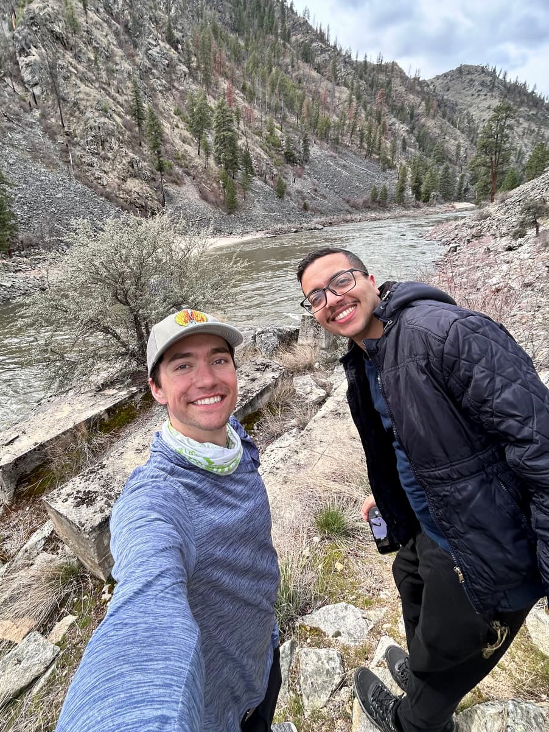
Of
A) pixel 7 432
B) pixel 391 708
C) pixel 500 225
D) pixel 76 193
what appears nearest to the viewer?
pixel 391 708

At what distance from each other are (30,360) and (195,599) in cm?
1008

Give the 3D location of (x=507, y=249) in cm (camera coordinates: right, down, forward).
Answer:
(1017, -517, 1532)

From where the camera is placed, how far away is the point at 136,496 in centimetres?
107

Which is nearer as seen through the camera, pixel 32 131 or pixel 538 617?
pixel 538 617

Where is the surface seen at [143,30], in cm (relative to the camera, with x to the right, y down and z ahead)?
(-2183, -5597, 5366)

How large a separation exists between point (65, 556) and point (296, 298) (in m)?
12.3

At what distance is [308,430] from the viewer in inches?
180

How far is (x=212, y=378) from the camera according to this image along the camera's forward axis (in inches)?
56.0

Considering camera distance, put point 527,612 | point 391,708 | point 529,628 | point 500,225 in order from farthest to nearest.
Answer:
point 500,225, point 529,628, point 391,708, point 527,612

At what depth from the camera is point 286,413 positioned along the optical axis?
520cm

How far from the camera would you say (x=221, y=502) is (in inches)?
47.2

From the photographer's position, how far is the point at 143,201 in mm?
36241

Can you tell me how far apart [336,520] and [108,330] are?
17.9 ft

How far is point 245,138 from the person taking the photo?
55.6 meters

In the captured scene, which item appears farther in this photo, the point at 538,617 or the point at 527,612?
the point at 538,617

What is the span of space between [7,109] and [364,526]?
5009 cm

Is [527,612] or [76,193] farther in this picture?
[76,193]

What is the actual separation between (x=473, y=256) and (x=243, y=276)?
1157 cm

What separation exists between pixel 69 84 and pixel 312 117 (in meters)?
53.9

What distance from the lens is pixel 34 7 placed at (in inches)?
1493

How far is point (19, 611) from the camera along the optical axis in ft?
8.66

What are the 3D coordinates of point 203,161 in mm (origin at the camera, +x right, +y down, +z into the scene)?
(-10006, -28725, 46531)
